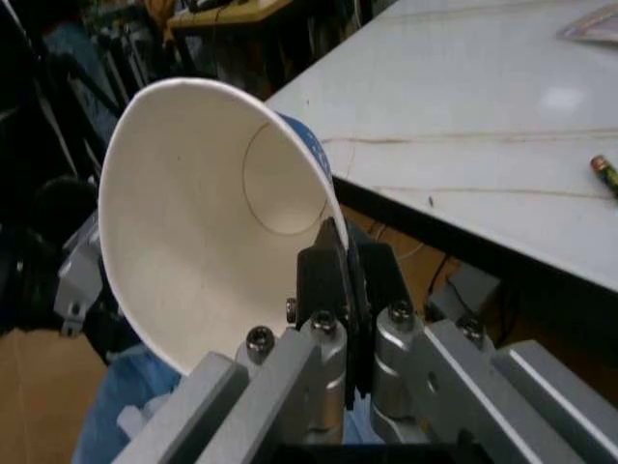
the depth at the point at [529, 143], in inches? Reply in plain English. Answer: From the lens, the point at [529, 143] is about 11.9 inches away.
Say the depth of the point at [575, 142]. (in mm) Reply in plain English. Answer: The point at [575, 142] is at a depth of 286 millimetres.
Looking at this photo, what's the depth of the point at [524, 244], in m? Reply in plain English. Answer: In camera coordinates, the point at [524, 244] has a depth of 0.233 metres.
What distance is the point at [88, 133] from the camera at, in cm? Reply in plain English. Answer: The distance from the camera to the point at [88, 133] is 87.0 centimetres.
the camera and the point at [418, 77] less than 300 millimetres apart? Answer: No.
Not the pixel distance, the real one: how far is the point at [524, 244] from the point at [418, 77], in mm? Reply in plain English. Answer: A string stretched from the point at [524, 244] to the point at [418, 77] would measure 281 millimetres.
